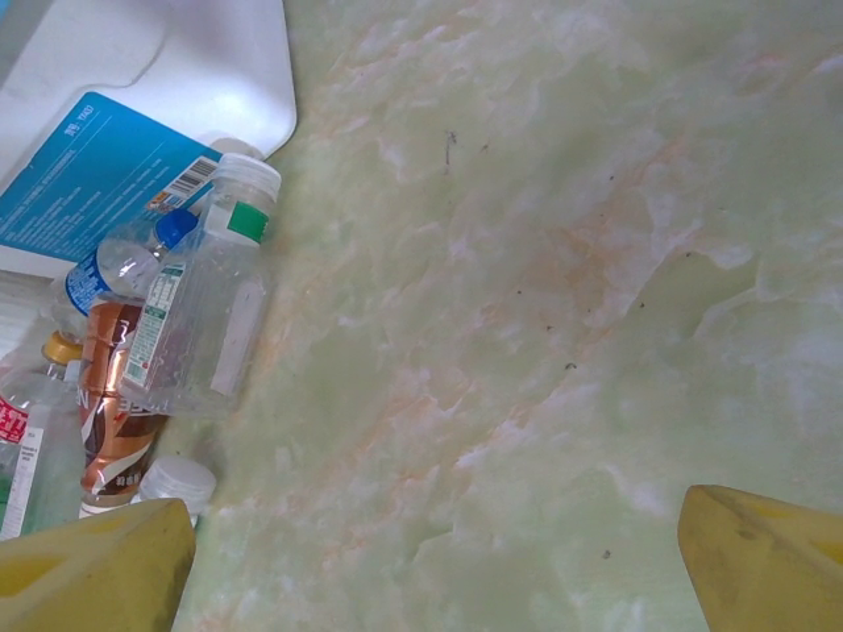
lateral delta fingertips to the blue-capped bottle at (124, 263)
I need it in centimetres. Round it.
Probably 22 cm left.

How far in the gripper's pointing direction does the blue-capped bottle at (124, 263) lie beyond the fingertips in centimetres? Round it.
It's 29 cm.

